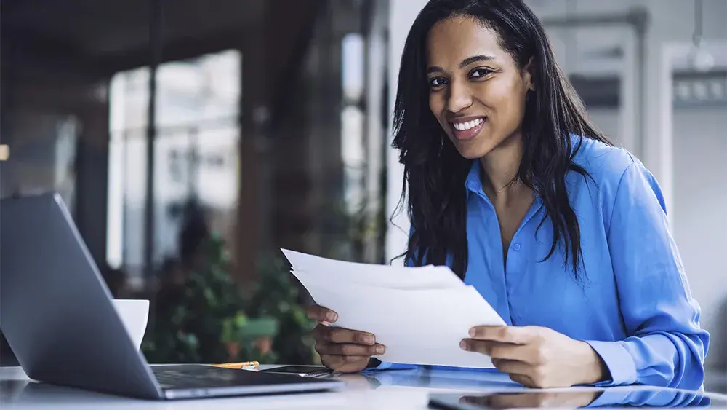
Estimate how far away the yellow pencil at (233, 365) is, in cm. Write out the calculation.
Edge pixels: (212, 365), (259, 363)
Actual span across the view ≈ 7.1 cm
Span in pixels = √((259 − 212)² + (365 − 363)²) = 47 px
Focal length ≈ 820 px
Depth = focal length × actual span ÷ span in pixels = 820 × 7.1 ÷ 47 = 123.9 cm
